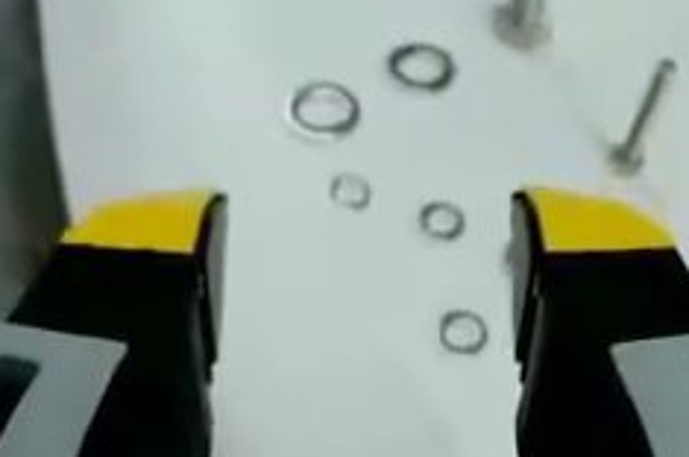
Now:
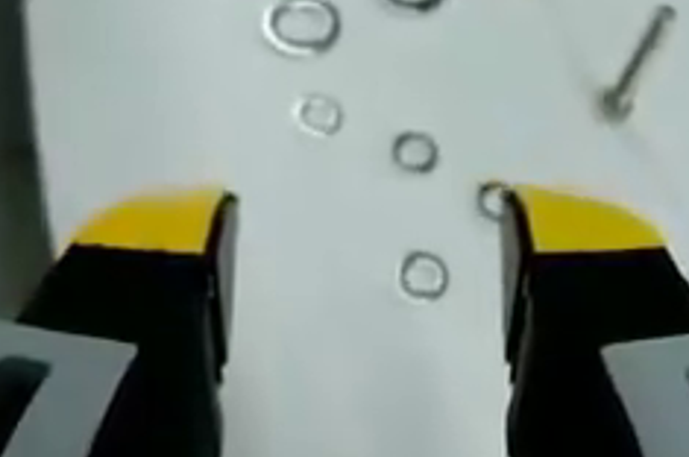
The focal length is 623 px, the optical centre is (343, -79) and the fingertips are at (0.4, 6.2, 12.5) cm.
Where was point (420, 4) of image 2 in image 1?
[432, 83]
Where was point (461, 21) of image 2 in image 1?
[472, 95]
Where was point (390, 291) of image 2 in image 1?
[429, 349]
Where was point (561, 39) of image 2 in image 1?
[568, 103]
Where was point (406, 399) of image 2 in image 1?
[443, 450]
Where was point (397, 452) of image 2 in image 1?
out of view
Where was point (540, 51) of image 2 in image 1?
[549, 115]
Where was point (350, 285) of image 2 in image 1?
[389, 346]
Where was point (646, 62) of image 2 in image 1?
[652, 116]
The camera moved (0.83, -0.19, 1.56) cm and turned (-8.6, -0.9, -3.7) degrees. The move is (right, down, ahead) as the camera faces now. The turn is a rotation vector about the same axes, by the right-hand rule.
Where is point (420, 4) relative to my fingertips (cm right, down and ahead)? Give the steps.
In image 1: (432, 83)
Lens distortion: too large to triangulate
Estimated depth: about 28.6 cm
Right of the camera = (x - centre x) * depth / focal length = (420 - 343) * 28.6 / 623 = 3.5 cm
Down from the camera = (y - centre y) * depth / focal length = (4 - (-79)) * 28.6 / 623 = 3.8 cm
Offset = (right, down, depth) - fingertips = (3.5, 3.8, 28.6) - (0.4, 6.2, 12.5) = (3.1, -2.4, 16.1) cm
Would closing now pinch that exact spot? no
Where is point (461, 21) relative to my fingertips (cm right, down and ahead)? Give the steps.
In image 1: (472, 95)
Lens distortion: too large to triangulate
Estimated depth: about 28.0 cm
Right of the camera = (x - centre x) * depth / focal length = (461 - 343) * 28.0 / 623 = 5.3 cm
Down from the camera = (y - centre y) * depth / focal length = (21 - (-79)) * 28.0 / 623 = 4.5 cm
Offset = (right, down, depth) - fingertips = (5.3, 4.5, 28.0) - (0.4, 6.2, 12.5) = (4.9, -1.7, 15.5) cm
Would closing now pinch that exact spot? no
